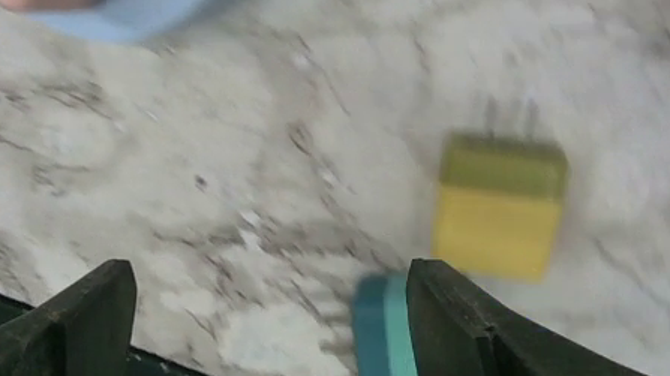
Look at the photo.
Q1. To get the yellow plug at [502, 177] onto the teal plug at [379, 304], is the required image direction down or up? Return JSON.
A1. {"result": "down"}

Q2. Relative to the yellow plug at [502, 177], tell me if the teal plug at [379, 304] is right or left in the image. Return JSON.
A2. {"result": "left"}

